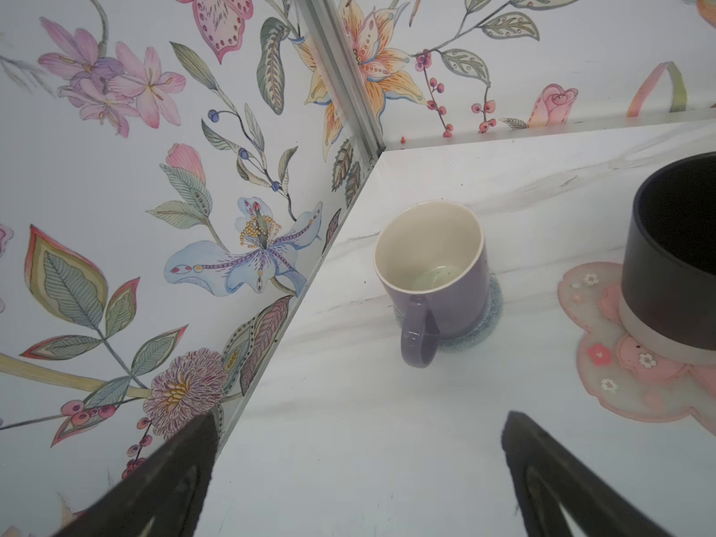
Measured from the fingertips in the gripper frame, the black mug @ 706,304 lies 0.172 m right, 0.002 m up and 0.062 m forward.
The side of the gripper that the pink flower coaster @ 646,386 is on is the right.
The straight-line distance between the gripper tips and the grey-blue knitted coaster @ 464,342 is 0.197 m.
The lateral shift required before the jaws line up with the lavender mug @ 428,250 is 0.066 m right.
